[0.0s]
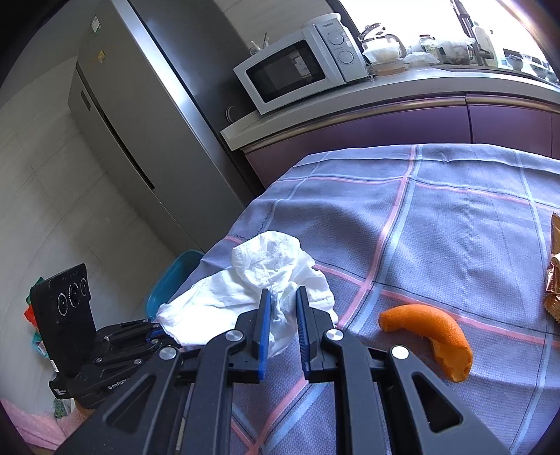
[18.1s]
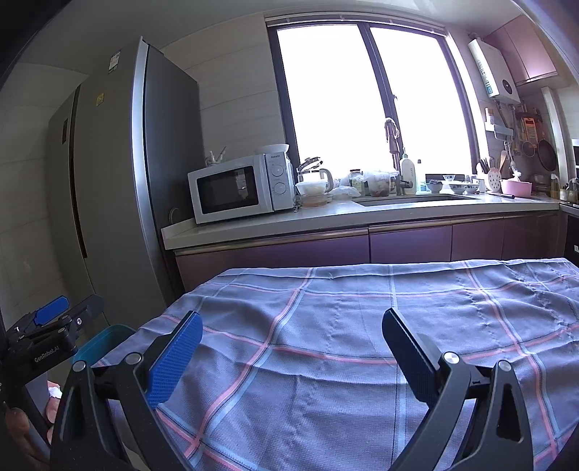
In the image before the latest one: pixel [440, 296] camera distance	4.8 inches
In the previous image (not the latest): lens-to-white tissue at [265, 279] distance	5.1 inches
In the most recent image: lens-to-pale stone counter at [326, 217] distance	27.8 inches
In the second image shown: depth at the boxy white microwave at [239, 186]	35.3 inches
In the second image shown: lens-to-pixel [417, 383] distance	2.7 inches
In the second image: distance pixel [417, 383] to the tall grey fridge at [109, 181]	39.7 inches
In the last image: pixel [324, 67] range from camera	43.1 inches
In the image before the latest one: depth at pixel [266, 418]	4.4 inches
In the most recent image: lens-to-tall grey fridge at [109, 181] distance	24.7 inches
